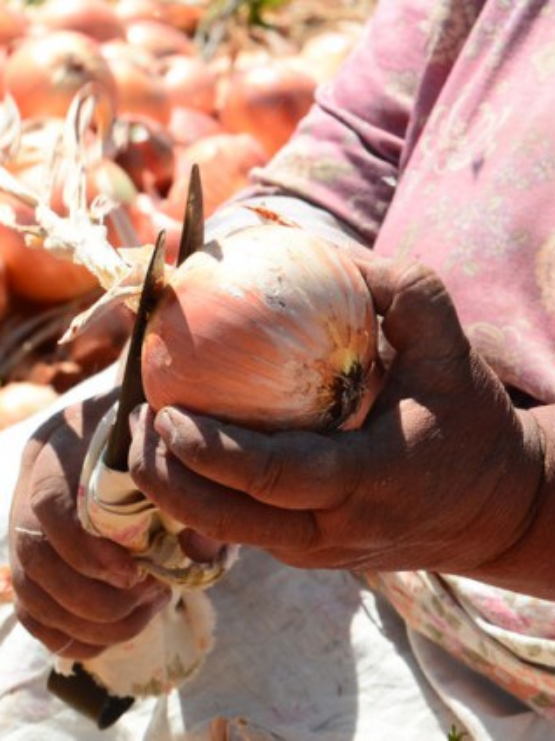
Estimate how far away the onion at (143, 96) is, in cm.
286.1
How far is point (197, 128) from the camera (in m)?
2.930
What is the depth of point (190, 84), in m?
3.076
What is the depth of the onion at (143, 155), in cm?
267.6
